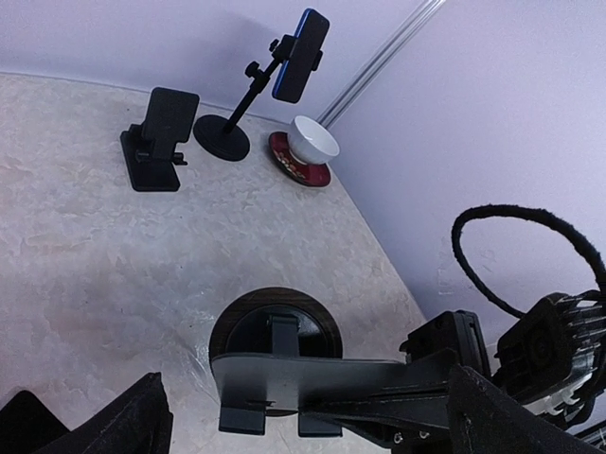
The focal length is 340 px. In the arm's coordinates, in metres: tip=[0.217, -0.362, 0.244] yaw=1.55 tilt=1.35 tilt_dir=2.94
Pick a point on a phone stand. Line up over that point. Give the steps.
Phone stand: pixel (283, 368)
Spot straight below the gripper: (141, 451)
Offset right in the picture ≈ -0.001 m
Offset up in the picture ≈ 0.012 m
Picture right, in the arm's axes = (cos(yaw), sin(yaw)) = (cos(1.55), sin(1.55)) = (0.021, 1.000)
Picture up, in the arm's axes = (-sin(yaw), cos(yaw)) = (-1.000, 0.021)
Move = offset right × picture right + offset up × picture up = -0.001 × (0.021, 1.000) + 0.012 × (-1.000, 0.021) = (-0.012, -0.001) m
New position = tip + move = (0.217, -0.362) + (-0.012, -0.001) = (0.205, -0.363) m
Length of the move = √((-0.012)² + (-0.001)²) = 0.012 m
Already lined up (within 0.02 m)? 0.012 < 0.02, so yes
